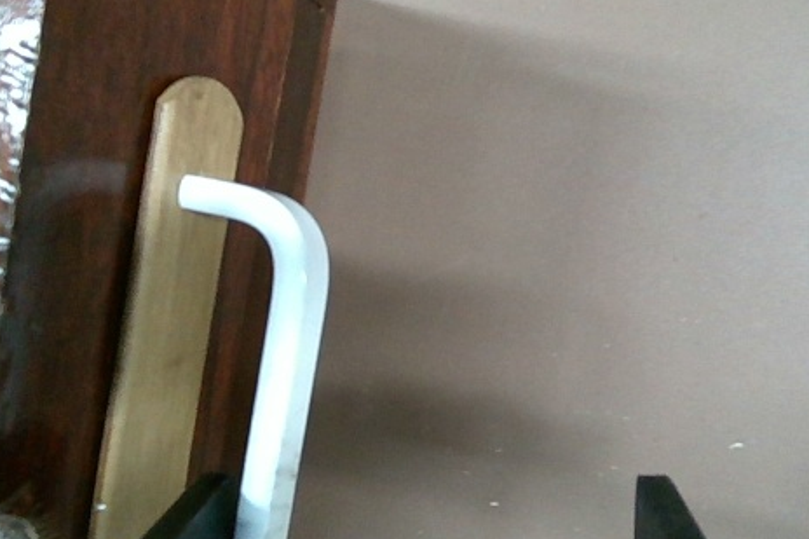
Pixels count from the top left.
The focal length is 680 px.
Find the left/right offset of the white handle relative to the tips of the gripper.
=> left: 2.7 centimetres
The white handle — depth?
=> approx. 13.9 centimetres
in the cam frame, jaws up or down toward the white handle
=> up
